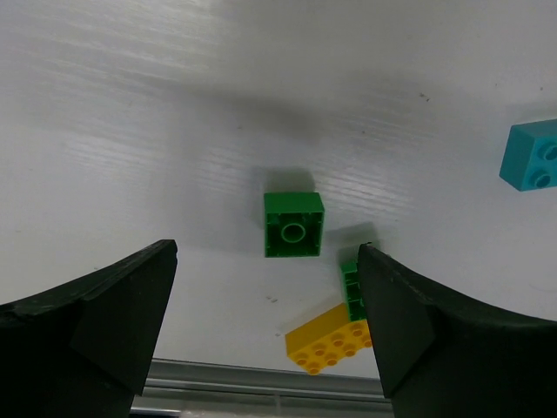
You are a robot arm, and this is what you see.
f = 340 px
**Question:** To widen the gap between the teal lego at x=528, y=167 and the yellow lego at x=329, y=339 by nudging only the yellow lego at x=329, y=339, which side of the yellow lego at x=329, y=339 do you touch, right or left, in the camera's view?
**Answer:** Right.

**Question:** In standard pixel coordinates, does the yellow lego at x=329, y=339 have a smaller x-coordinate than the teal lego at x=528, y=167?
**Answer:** Yes.

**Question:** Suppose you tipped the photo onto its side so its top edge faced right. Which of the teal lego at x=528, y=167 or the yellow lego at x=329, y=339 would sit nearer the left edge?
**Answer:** The yellow lego.

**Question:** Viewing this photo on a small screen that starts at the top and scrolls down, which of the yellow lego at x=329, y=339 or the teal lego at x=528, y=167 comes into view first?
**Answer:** The teal lego.

